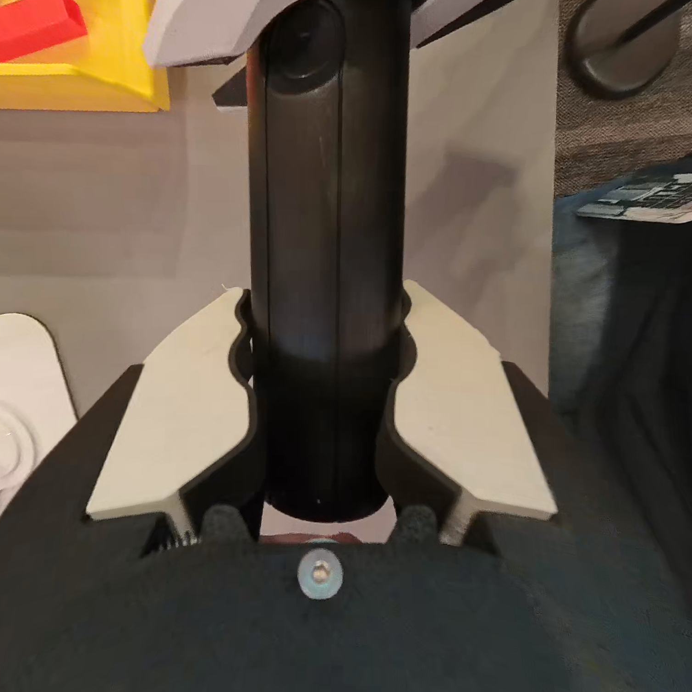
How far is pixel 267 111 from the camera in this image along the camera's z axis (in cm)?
8.5

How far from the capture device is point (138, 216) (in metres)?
0.273

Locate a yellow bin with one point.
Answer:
(26, 87)

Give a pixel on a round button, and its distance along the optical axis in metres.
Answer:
(306, 43), 0.080 metres

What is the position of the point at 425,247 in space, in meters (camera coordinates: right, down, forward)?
(0.061, -0.079, 0.289)

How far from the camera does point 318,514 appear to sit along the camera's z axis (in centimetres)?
10.5

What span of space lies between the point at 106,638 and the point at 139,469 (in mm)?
26

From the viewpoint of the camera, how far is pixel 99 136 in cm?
25.6

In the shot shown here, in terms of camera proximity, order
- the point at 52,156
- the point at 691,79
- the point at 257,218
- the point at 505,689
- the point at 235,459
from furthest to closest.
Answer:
the point at 691,79 > the point at 52,156 > the point at 257,218 > the point at 235,459 > the point at 505,689

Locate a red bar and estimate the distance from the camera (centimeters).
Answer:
(2, 30), 21.5 centimeters

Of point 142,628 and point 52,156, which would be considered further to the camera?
point 52,156

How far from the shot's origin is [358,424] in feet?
0.323

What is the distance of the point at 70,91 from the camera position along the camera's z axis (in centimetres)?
19.5

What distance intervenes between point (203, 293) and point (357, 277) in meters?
0.237

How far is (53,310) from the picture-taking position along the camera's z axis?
29.2cm

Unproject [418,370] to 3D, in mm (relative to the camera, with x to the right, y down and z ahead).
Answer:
(17, 5, 90)

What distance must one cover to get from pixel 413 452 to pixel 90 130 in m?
0.330

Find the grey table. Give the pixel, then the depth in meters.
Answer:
(74,211), 0.270 meters

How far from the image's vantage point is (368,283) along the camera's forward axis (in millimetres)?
91

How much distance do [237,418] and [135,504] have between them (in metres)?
0.022

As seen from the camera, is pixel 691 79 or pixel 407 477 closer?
pixel 407 477
